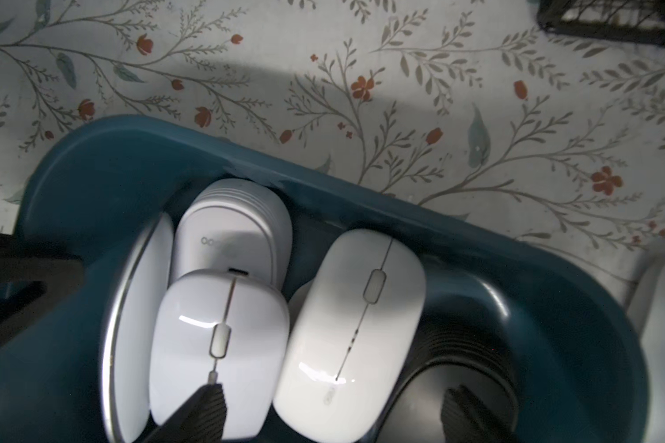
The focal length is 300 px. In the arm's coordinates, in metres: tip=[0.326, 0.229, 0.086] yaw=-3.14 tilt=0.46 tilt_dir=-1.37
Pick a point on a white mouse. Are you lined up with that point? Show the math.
White mouse: at (359, 313)
Where the gripper would land: (346, 354)
Offset right in the picture ≈ 0.006 m
Offset up in the picture ≈ 0.017 m
Picture right, in the arm's axes = (cos(yaw), sin(yaw)) = (cos(-3.14), sin(-3.14)) = (-1.000, -0.002)
Picture up, in the arm's axes = (-sin(yaw), cos(yaw)) = (0.002, -1.000)
Move = offset right × picture right + offset up × picture up = 0.006 × (-1.000, -0.002) + 0.017 × (0.002, -1.000) = (-0.006, -0.017) m
New position = tip + move = (0.326, 0.229) + (-0.006, -0.017) = (0.320, 0.212) m
Distance to move = √((-0.006)² + (-0.017)²) = 0.018 m
Lined up (within 0.02 m)? 0.018 < 0.02, so yes
